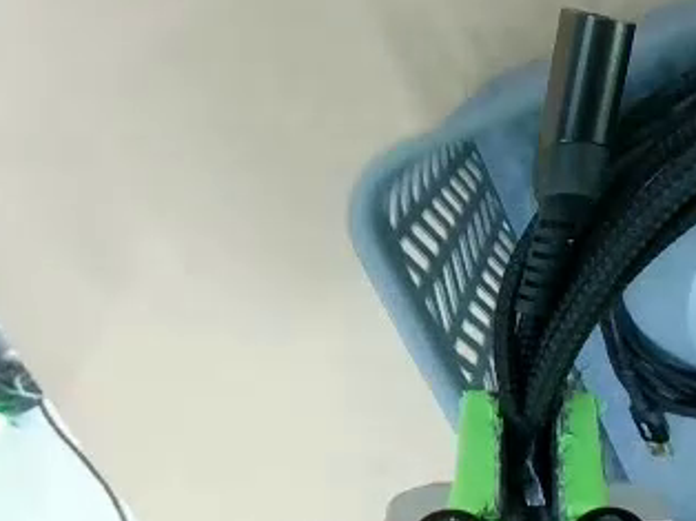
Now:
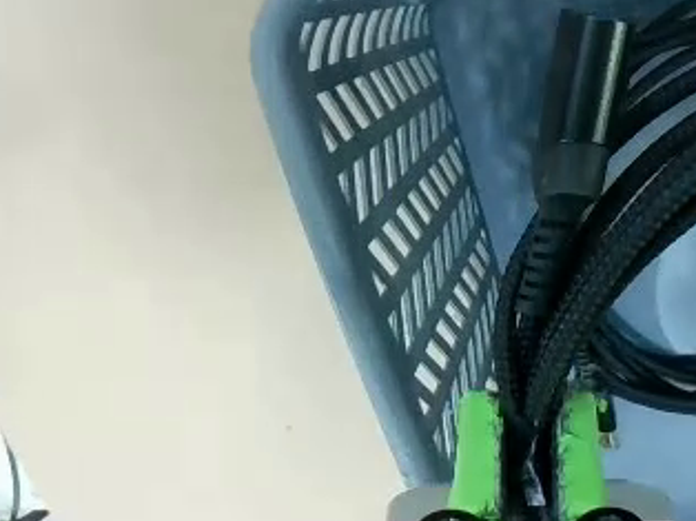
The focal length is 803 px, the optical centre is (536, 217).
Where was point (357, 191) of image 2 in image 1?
[443, 308]
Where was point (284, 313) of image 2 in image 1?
[376, 377]
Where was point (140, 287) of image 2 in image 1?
[246, 370]
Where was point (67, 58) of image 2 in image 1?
[152, 187]
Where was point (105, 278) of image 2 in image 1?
[213, 366]
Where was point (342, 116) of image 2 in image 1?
[422, 252]
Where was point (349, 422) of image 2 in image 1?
[443, 459]
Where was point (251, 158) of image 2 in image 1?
[331, 254]
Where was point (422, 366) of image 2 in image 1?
hidden
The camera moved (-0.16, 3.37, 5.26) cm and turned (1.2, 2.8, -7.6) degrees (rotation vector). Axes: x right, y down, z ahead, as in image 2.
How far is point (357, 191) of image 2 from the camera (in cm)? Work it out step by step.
Match in image 1: (443, 308)
Lens distortion: small
Corrected for the turn = (443, 308) rotated by (-1.2, -2.8, 7.6) degrees = (390, 310)
Shift in y = 310 − 191 = 119 px
Pixels from centre = 310 − 217 = 93 px
Depth = (focal length × move down − pixels from centre × move ahead) / shift = (803 × 3.37 − 93 × 5.26) / 119 = (2706.11 − 489.18) / 119 = 2216.93 / 119 = 18.6 cm
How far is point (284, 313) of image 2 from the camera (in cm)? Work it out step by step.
Match in image 1: (376, 377)
Lens distortion: too large to triangulate
Estimated depth ≈ 32.3 cm
